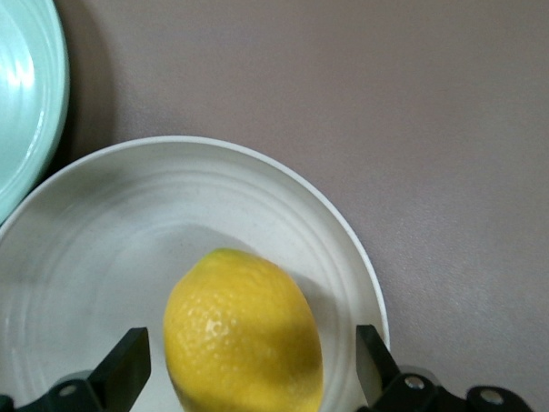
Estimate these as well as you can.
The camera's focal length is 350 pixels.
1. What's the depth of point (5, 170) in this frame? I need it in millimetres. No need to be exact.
approximately 179 mm
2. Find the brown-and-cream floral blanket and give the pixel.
I don't see a brown-and-cream floral blanket.
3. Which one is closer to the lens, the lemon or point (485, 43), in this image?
the lemon
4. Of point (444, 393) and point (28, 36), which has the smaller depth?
point (444, 393)
